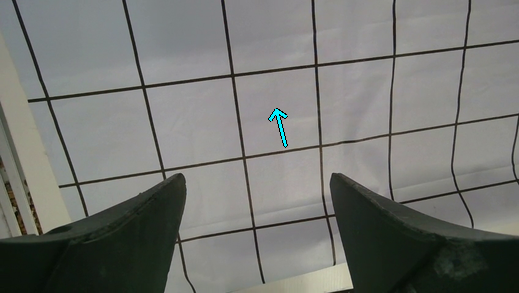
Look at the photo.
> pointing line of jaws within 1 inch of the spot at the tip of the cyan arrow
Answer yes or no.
No.
